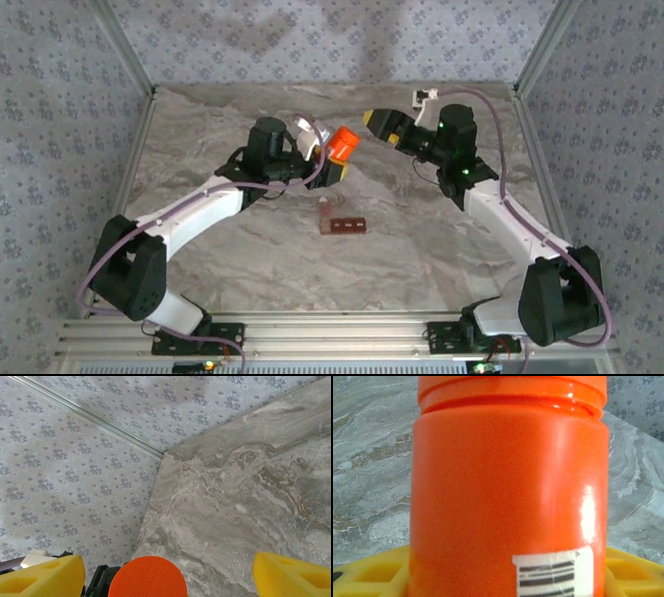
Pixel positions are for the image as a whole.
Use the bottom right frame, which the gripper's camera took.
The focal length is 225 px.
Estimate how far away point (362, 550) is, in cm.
25.6
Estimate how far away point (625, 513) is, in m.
0.379
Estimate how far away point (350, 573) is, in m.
0.062
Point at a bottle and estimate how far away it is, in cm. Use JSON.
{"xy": [509, 472], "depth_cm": 4.7}
